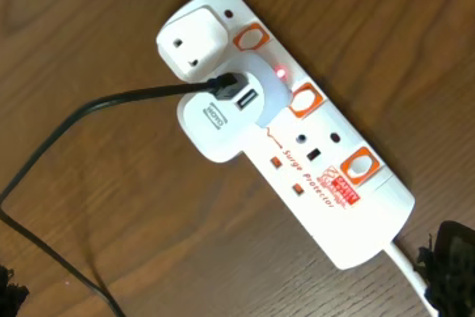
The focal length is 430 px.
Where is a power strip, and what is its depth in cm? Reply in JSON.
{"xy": [330, 177], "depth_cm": 27.3}
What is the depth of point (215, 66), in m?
0.289
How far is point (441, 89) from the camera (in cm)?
27.5
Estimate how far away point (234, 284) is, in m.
0.316
